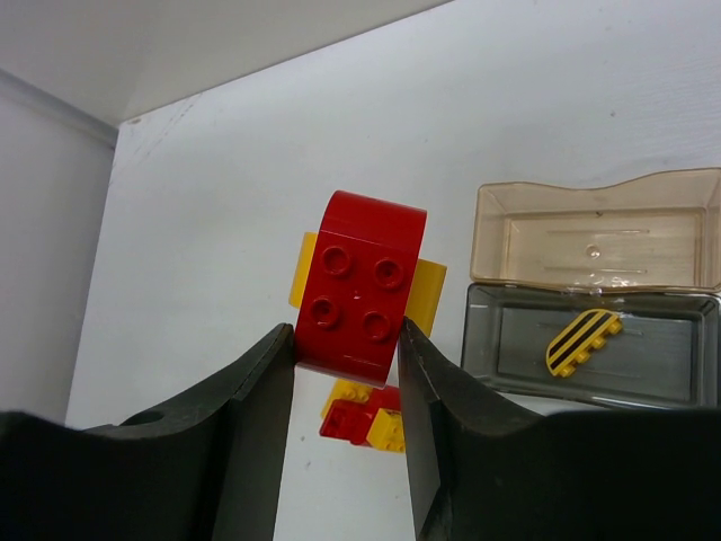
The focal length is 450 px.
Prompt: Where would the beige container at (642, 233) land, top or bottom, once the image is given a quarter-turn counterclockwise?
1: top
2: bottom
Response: 1

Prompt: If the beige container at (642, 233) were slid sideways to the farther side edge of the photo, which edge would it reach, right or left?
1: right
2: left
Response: 2

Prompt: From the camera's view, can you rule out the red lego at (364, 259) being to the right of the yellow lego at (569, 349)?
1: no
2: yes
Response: 2

